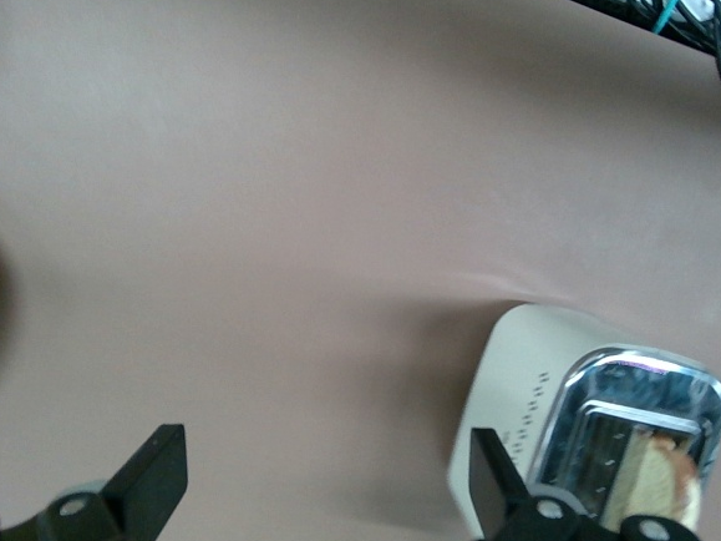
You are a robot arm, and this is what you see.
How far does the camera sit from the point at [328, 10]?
It's roughly 479 millimetres from the lens.

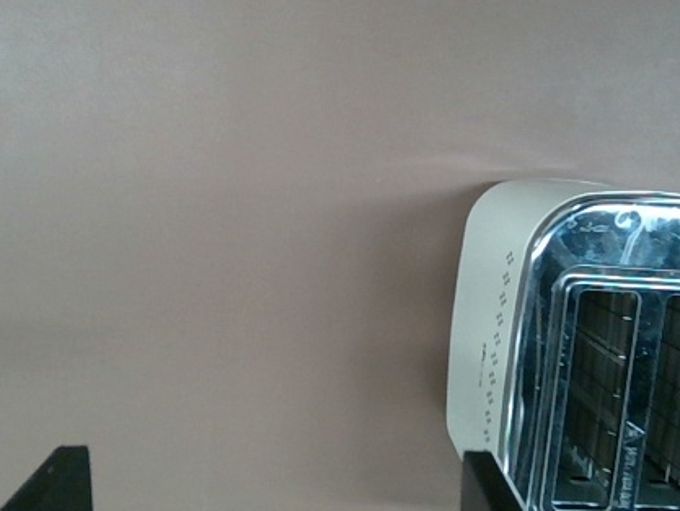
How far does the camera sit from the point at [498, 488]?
It's roughly 130 millimetres from the lens.

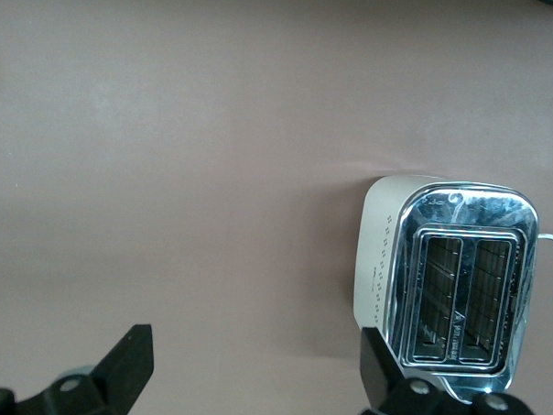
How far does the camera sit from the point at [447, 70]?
It's roughly 513 millimetres from the lens.

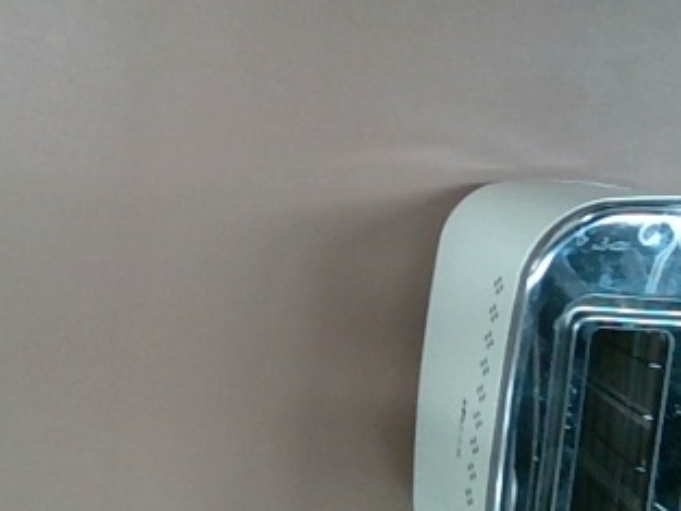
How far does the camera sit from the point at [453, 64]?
It's roughly 538 millimetres from the lens.

